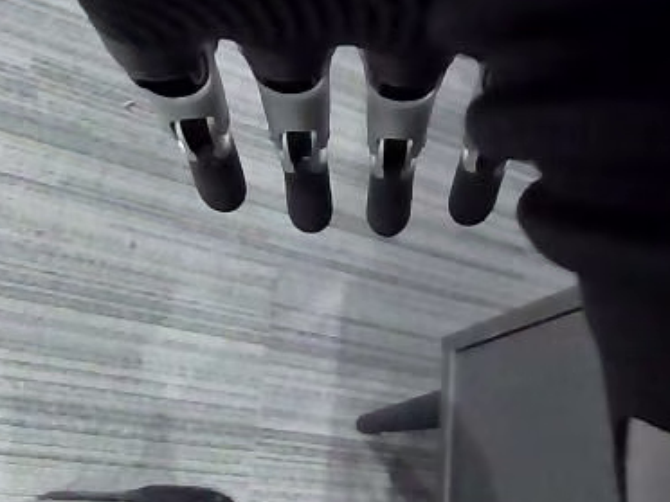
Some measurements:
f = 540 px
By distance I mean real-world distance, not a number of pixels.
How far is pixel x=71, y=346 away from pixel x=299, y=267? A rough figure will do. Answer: 0.24 metres
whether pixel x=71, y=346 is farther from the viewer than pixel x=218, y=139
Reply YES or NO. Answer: YES
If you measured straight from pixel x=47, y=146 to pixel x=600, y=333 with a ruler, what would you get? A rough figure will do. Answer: 0.65 metres
